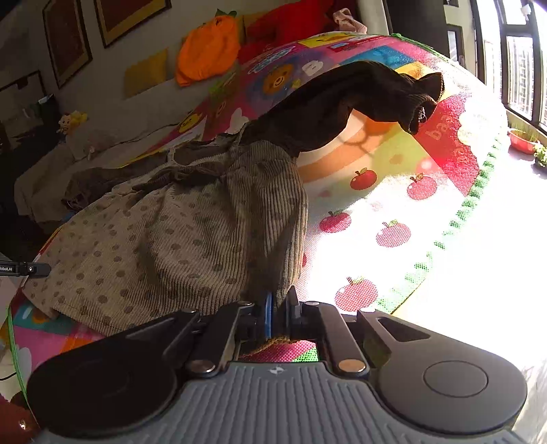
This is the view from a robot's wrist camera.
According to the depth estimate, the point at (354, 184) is 24.6 cm from the camera.
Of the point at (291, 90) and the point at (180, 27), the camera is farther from the point at (180, 27).
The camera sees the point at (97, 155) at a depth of 126.6 cm.
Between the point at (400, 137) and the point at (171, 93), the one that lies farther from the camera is the point at (171, 93).
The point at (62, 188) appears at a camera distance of 109.0 cm.
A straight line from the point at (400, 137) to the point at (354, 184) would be 7.4 cm long.
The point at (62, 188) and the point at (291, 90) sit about 145.8 cm from each other.
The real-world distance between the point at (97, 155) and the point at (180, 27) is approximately 94.9 cm.
